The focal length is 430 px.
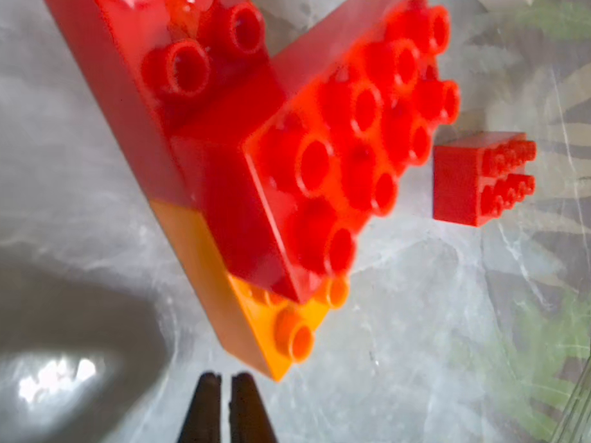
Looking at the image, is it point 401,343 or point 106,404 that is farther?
point 401,343

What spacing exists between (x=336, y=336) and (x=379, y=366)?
37 millimetres

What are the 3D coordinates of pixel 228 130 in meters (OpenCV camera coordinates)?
(-0.011, -0.014, 0.067)

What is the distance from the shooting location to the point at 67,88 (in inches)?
2.97

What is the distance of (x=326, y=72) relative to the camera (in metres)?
0.074

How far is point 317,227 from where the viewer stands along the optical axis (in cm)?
7.3

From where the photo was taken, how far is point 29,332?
78 mm

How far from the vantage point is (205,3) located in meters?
0.074

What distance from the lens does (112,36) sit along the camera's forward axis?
6.3 cm

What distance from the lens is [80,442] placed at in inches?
3.58

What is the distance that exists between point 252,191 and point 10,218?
4.5 cm

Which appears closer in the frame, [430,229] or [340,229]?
[340,229]

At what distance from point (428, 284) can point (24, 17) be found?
19.5cm

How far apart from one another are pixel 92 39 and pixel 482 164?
17.4 centimetres

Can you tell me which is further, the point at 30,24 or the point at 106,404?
the point at 106,404

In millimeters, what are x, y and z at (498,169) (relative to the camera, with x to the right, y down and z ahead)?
(85, -23, 202)

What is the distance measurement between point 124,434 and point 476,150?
165 millimetres

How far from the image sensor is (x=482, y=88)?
242 millimetres

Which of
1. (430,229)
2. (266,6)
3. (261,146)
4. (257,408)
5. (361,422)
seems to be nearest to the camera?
(261,146)

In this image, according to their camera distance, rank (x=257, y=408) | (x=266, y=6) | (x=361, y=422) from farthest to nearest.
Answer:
(x=361, y=422) > (x=266, y=6) > (x=257, y=408)

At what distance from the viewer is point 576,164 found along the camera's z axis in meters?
0.439

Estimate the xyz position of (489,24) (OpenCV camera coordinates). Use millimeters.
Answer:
(102, -100, 240)

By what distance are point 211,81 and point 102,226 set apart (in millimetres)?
36
